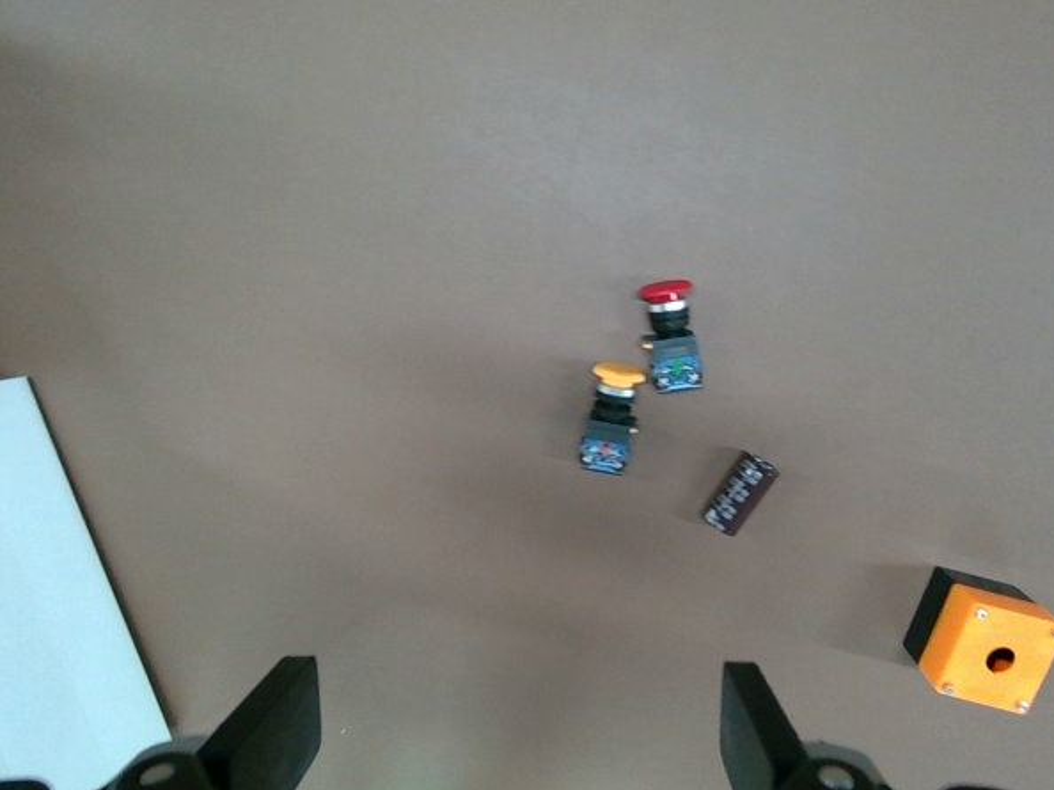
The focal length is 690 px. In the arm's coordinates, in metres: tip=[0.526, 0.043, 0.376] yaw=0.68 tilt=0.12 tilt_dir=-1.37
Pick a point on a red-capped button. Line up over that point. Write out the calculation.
Red-capped button: pixel (664, 292)
Where the gripper would land: (579, 397)
Error right in the picture ≈ 0.062 m
Error up in the picture ≈ 0.081 m
Picture right, in the arm's axes = (cos(yaw), sin(yaw)) = (cos(0.68), sin(0.68)) = (0.778, 0.629)
Picture up, in the arm's axes = (-sin(yaw), cos(yaw)) = (-0.629, 0.778)
Move = error right * picture right + error up * picture up = 0.062 * (0.778, 0.629) + 0.081 * (-0.629, 0.778) = (-0.003, 0.102) m
New position = tip + move = (0.526, 0.043) + (-0.003, 0.102) = (0.523, 0.145) m
Distance to move = sqrt((-0.003)^2 + 0.102^2) = 0.102 m
Already lined up (within 0.02 m)? 0.102 >= 0.02, so no
